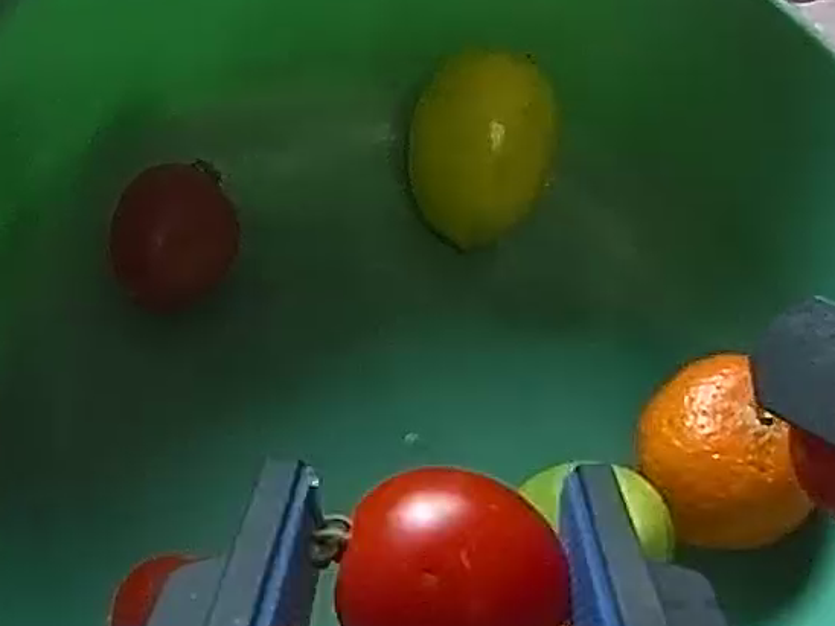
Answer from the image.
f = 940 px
Operator: Would it be false to say the red tomato at (450, 576) is to the right of the orange at (713, 453) from the camera's view?
Options: no | yes
Robot: yes
Operator: If this photo were mirrored left-to-right, would the orange at (713, 453) then appear to the right of the yellow-green fruit at (485, 122)?
Options: yes | no
Robot: no
Operator: If I tell someone to run a cable straight from the camera to one object, which needs more cable, the yellow-green fruit at (485, 122) or the red tomato at (450, 576)?
Options: the red tomato | the yellow-green fruit
Robot: the yellow-green fruit
